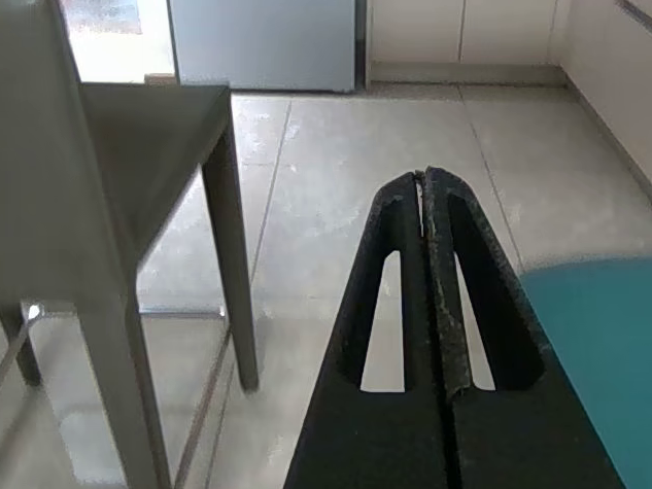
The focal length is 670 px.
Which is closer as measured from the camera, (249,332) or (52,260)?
(52,260)

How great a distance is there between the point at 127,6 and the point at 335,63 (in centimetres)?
154.0

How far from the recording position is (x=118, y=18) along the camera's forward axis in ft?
10.284

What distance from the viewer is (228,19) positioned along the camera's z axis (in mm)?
2223

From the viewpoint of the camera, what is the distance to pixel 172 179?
2.222ft

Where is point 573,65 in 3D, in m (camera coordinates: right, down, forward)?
(0.843, -0.608, 2.154)

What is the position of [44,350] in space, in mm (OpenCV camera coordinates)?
(-531, 200, 1312)

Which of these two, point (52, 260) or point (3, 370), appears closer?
point (52, 260)

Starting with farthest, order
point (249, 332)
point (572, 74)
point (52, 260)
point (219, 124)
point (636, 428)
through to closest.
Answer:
1. point (572, 74)
2. point (249, 332)
3. point (219, 124)
4. point (52, 260)
5. point (636, 428)

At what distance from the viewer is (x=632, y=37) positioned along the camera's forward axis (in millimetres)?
1679

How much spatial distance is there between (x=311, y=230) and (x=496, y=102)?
1.014 meters

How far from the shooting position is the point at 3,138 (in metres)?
0.471

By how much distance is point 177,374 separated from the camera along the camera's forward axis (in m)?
1.255

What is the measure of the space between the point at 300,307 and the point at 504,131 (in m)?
1.058

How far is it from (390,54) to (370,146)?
1.702ft

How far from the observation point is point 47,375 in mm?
1254

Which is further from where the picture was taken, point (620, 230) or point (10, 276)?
point (620, 230)

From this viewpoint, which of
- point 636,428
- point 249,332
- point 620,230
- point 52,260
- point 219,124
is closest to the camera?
point 636,428

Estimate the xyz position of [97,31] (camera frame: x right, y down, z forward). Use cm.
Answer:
(-100.7, -95.4, 297.8)

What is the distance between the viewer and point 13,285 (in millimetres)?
552

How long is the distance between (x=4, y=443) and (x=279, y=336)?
1.646 ft

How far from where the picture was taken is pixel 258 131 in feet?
6.982

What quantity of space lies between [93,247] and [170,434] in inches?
27.22
